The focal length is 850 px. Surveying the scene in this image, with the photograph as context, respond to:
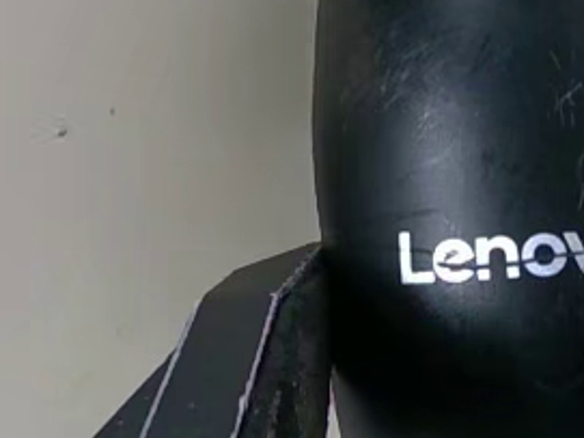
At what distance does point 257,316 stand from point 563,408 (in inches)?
1.26

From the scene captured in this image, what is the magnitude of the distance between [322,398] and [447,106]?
0.111 ft

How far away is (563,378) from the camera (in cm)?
8.1

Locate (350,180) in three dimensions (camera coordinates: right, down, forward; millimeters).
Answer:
(7, -4, 97)

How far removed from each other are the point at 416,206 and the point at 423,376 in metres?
0.018

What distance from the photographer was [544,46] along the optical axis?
0.289ft

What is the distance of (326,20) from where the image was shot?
0.109 meters

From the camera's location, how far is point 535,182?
0.278 ft

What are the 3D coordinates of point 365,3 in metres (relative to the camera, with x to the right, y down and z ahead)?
(0.009, -0.026, 0.102)

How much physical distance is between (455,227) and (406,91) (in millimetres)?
17

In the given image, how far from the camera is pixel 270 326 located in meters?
0.076

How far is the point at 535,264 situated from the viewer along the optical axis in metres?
0.083

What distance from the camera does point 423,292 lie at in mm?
87

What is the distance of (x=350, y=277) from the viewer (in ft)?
0.310

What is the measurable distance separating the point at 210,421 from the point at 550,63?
0.051 m

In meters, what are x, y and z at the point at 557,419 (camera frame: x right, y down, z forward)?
(0.026, 0.020, 0.082)

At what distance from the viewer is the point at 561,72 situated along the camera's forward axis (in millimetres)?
87
